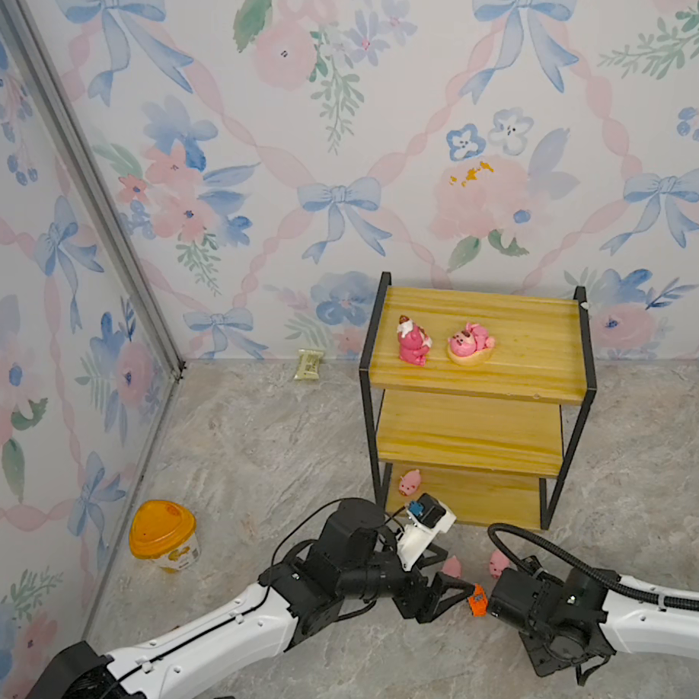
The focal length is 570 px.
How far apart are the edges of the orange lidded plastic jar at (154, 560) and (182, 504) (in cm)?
8.9
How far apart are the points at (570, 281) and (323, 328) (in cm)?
50.7
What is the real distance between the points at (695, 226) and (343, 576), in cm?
86.4
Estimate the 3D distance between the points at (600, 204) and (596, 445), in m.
0.439
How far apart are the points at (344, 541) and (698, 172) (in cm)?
82.8
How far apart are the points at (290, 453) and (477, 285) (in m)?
0.486
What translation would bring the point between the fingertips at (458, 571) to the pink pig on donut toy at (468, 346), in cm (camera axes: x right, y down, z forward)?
0.8, -30.2, -5.5
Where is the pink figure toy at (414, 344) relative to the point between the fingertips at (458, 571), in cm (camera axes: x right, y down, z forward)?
-6.1, -30.4, -6.7
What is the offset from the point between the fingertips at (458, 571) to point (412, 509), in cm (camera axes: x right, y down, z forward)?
-6.4, -9.9, -8.8
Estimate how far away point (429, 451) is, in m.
0.869
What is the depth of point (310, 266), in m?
1.073
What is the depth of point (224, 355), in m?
1.250
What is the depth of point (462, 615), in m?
0.890
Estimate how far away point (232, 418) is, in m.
1.135
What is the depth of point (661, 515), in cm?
100.0
